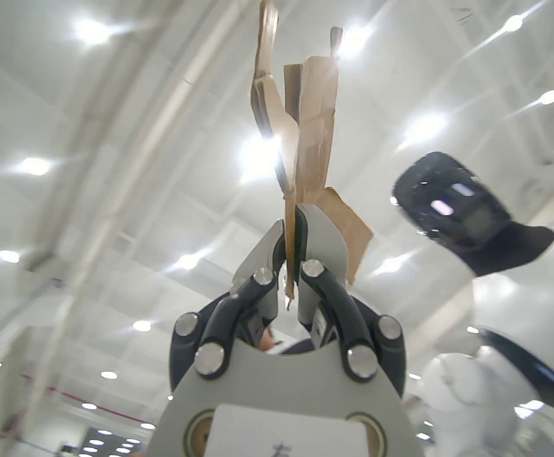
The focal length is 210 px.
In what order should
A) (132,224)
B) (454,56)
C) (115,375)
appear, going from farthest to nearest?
1. (115,375)
2. (132,224)
3. (454,56)

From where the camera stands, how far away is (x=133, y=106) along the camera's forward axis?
3.98 meters

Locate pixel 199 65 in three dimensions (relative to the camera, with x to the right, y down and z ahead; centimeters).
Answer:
(-156.8, -288.3, 373.3)

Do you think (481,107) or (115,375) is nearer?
(481,107)

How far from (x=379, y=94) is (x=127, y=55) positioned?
479.9 cm

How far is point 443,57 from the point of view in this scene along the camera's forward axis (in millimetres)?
3696

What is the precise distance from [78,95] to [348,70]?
498.9 cm

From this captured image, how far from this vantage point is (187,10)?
11.630 feet

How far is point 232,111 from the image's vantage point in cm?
438.0

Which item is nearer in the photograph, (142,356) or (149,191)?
(149,191)

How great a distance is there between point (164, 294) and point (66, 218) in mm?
2895

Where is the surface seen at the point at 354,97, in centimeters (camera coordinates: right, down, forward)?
(141.5, -241.4, 407.9)

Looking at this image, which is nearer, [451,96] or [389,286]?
[451,96]

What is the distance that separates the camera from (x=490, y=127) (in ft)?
13.59

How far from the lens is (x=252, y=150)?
15.593 ft

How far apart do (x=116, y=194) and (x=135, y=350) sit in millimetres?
4360

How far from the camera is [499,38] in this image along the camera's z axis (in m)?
3.43

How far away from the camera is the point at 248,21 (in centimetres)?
379.9

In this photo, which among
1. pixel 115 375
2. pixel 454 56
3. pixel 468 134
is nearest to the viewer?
pixel 454 56

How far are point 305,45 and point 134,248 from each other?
19.282 ft

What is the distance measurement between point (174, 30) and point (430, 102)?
516.3 cm

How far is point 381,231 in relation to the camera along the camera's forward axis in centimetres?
526.3

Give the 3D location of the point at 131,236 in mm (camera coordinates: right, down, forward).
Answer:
(-3707, 431, 4918)
